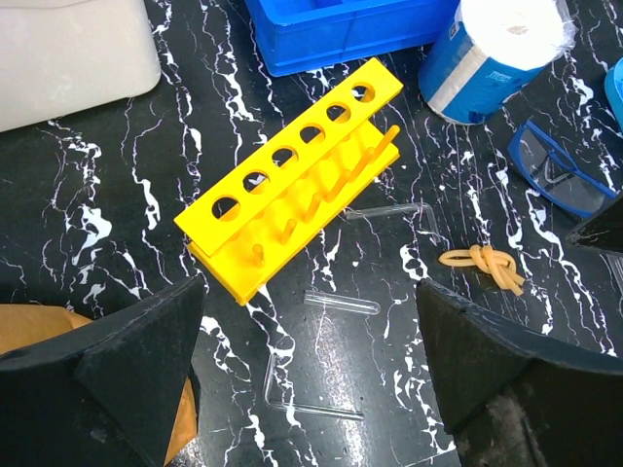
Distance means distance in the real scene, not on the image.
**Question:** Compute the norm of the vector from the point at (382, 229) to the point at (308, 382).
**Answer:** approximately 0.172 m

**Question:** How far off is the point at (47, 137) from the point at (523, 346)?
**Answer:** approximately 0.441 m

**Question:** Which sits in front relative to the camera, the point at (526, 52) or the point at (523, 346)?
**Answer:** the point at (523, 346)

**Question:** whats closer to the camera the point at (382, 229) or the point at (163, 402)
**Answer:** the point at (163, 402)

